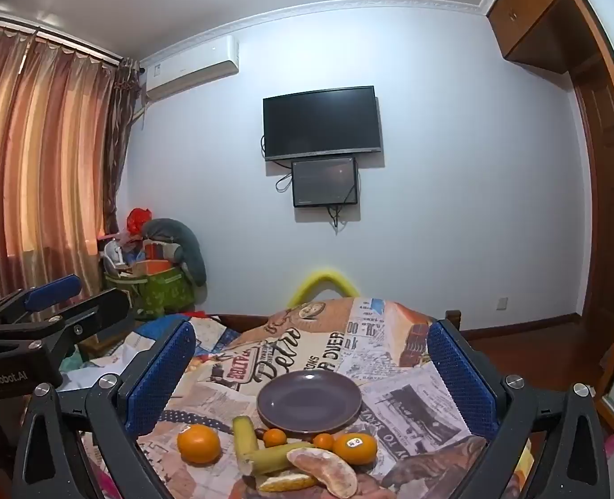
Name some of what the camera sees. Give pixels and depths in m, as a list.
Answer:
- empty purple plate (310, 401): 0.475 m
- pomelo segment (325, 470): 0.273 m

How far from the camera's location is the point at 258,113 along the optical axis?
67.45 inches

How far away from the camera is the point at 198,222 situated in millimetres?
1911

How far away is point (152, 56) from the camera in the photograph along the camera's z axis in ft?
5.791

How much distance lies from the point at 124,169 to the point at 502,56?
322.6 centimetres

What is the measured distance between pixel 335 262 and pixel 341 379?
1.252 m

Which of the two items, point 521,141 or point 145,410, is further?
point 521,141

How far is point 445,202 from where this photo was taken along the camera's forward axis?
5.108ft

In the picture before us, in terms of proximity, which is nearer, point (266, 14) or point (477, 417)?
point (477, 417)

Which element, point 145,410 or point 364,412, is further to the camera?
point 364,412

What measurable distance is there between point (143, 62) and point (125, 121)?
654 millimetres

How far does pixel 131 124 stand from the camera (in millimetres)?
1906

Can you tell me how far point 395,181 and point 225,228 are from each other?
117.4 centimetres

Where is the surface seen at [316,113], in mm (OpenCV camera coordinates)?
(56, -846, 1569)

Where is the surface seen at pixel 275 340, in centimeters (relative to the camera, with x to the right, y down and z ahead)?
(-9.6, 27.8, 81.0)

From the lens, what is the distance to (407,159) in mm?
1565

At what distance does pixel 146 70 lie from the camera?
1.833 metres

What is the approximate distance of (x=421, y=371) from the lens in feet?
1.792
